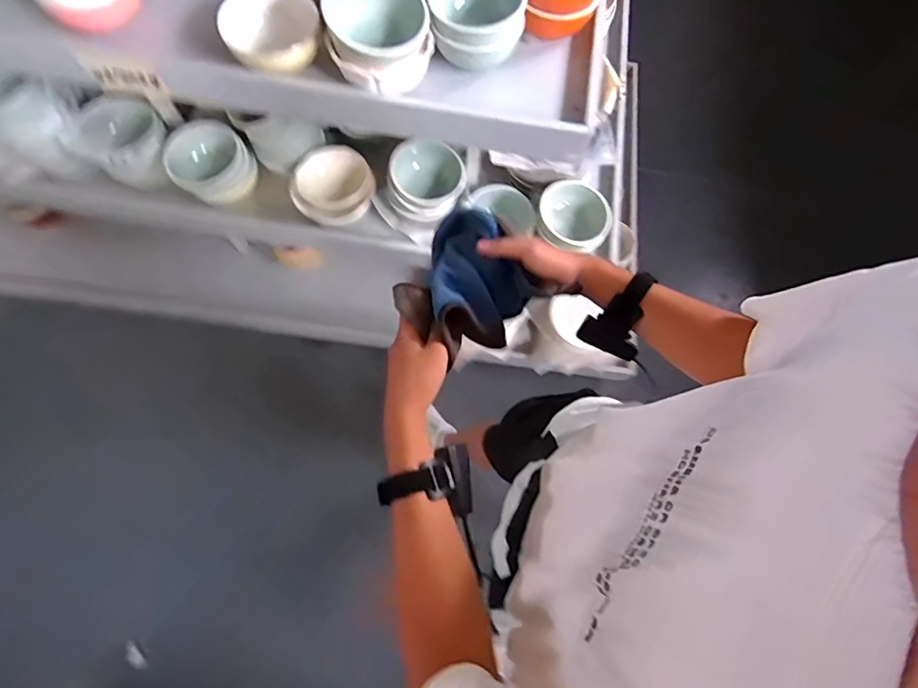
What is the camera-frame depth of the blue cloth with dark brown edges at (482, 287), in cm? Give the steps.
Edge pixels: (440, 222), (521, 314)
Real span across the line of sight: about 14.0 cm
Span in pixels = sqrt((521 - 440)^2 + (314 - 222)^2) = 123 px
Focal length: about 490 px
Distance = focal length * real span / span in pixels = 490 * 14.0 / 123 = 55.8 cm
